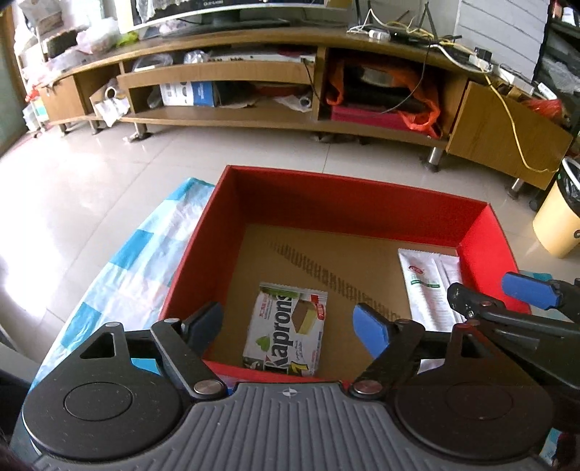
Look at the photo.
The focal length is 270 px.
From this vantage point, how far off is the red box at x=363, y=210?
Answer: 26.5 cm
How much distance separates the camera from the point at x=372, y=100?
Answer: 67.3 cm
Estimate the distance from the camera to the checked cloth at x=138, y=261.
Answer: 26.0 cm
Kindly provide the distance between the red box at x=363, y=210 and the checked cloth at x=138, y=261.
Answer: 24.2 cm
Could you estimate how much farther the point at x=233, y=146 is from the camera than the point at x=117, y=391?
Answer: 80.3 cm
